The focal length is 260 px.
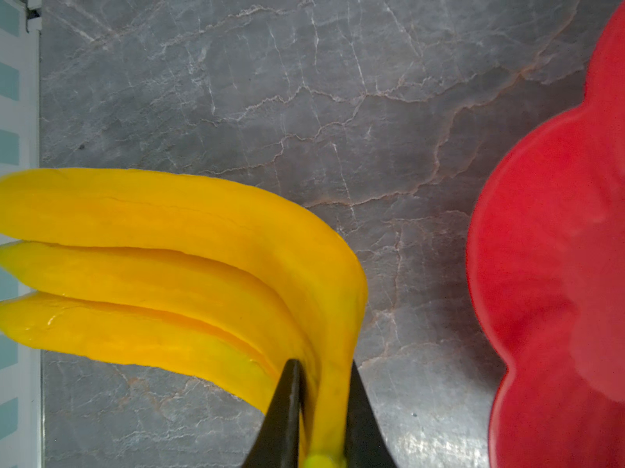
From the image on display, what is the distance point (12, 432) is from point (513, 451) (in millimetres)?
409

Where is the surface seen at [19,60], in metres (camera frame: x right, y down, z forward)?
(-0.291, -0.161, 0.259)

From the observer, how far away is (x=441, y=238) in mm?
142

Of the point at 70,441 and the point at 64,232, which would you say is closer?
the point at 64,232

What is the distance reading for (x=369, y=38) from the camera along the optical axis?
0.150 metres

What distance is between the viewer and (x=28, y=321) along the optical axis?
0.442 ft

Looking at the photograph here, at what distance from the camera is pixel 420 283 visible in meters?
0.146

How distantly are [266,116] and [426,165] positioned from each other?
0.101 meters

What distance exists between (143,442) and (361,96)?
262 millimetres

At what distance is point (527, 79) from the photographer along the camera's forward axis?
13.1 cm

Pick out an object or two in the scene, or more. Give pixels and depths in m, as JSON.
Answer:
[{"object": "fruit bowl", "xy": [545, 263], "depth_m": 0.124}]

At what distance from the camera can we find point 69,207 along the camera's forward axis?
0.124m

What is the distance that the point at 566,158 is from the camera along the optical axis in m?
0.100

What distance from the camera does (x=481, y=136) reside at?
0.136 m

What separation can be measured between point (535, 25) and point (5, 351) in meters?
0.469

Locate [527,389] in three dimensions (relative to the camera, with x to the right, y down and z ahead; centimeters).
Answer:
(8.4, 5.6, 10.2)

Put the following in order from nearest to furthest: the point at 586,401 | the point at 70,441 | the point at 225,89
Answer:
the point at 586,401
the point at 225,89
the point at 70,441
